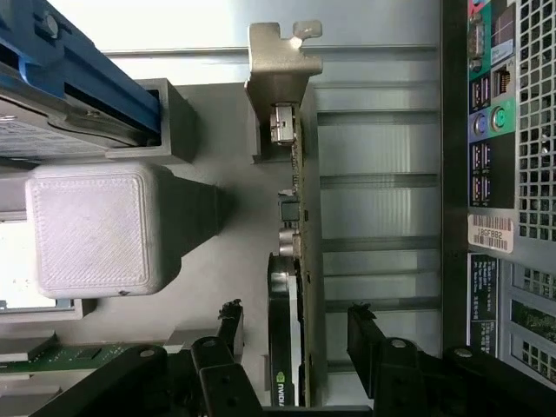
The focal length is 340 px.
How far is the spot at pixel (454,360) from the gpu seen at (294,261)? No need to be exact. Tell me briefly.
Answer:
About 6 cm.
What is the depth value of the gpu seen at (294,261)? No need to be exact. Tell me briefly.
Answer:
Roughly 14 cm.
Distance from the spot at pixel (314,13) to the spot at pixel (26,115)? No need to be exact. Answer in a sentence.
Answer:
It's about 17 cm.
